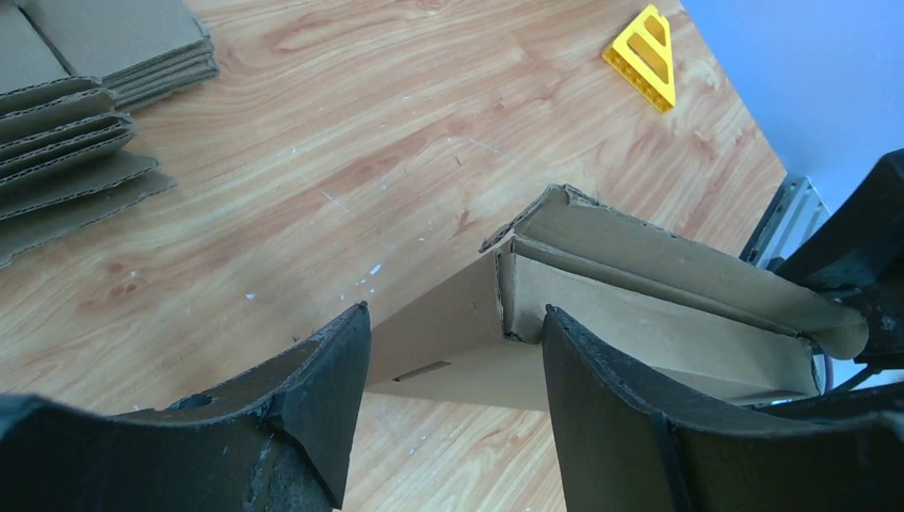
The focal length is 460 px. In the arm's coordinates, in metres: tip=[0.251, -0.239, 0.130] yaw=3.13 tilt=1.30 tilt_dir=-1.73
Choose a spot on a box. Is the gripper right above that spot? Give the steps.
Box: pixel (701, 314)
Spot straight below the gripper: (348, 364)
Offset right in the image ~ 0.118 m
Offset up in the image ~ 0.013 m
Image right, in the arm's axes = (cos(yaw), sin(yaw)) = (cos(3.13), sin(3.13)) = (-1.000, 0.012)
Image up, in the arm's axes = (-sin(yaw), cos(yaw)) = (-0.012, -1.000)
Move = offset right * image right + offset up * image up = 0.118 * (-1.000, 0.012) + 0.013 * (-0.012, -1.000) = (-0.118, -0.012) m
Goal = tip + move = (0.251, -0.239) + (-0.118, -0.012) = (0.133, -0.251) m
Length of the move = sqrt((-0.118)**2 + (-0.012)**2) = 0.119 m
Lined up (within 0.02 m)? 0.119 >= 0.02, so no
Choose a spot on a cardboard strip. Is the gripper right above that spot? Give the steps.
Cardboard strip: pixel (32, 229)
Spot straight below the gripper: (348, 364)
Offset right in the image ~ -0.130 m
Offset up in the image ~ 0.027 m
Image right, in the arm's axes = (cos(yaw), sin(yaw)) = (cos(3.13), sin(3.13)) = (-1.000, 0.012)
Image up, in the arm's axes = (-sin(yaw), cos(yaw)) = (-0.012, -1.000)
Move = offset right * image right + offset up * image up = -0.130 * (-1.000, 0.012) + 0.027 * (-0.012, -1.000) = (0.130, -0.029) m
Goal = tip + move = (0.251, -0.239) + (0.130, -0.029) = (0.381, -0.268) m
Length of the move = sqrt(0.130**2 + (-0.029)**2) = 0.133 m
Lined up (within 0.02 m)? 0.133 >= 0.02, so no
